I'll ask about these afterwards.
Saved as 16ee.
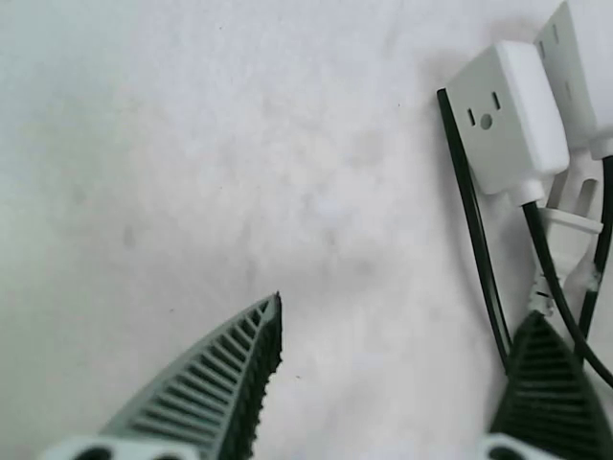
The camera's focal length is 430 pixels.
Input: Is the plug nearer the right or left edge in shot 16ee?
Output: Right
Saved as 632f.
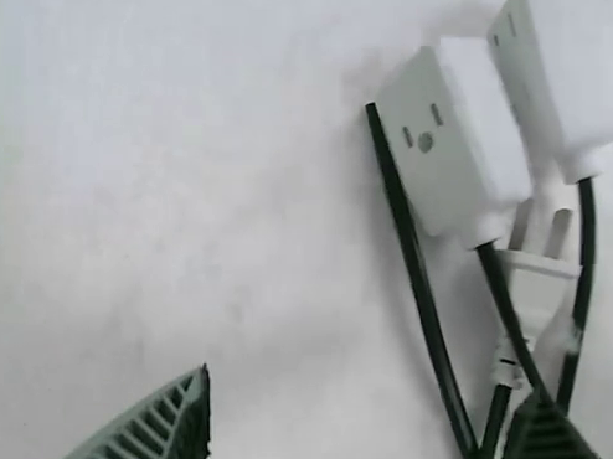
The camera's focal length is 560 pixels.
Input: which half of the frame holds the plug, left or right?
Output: Right
